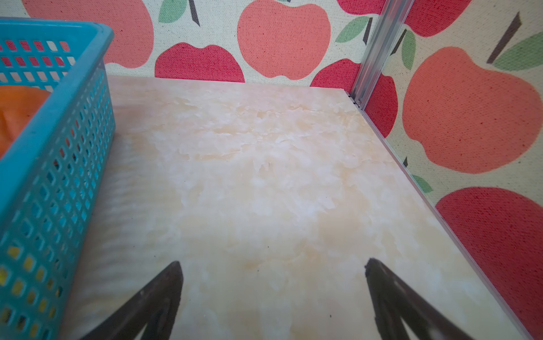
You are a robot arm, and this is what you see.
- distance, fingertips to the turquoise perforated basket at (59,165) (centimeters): 15.4
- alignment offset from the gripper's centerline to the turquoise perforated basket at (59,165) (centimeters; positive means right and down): -14.3, -3.1
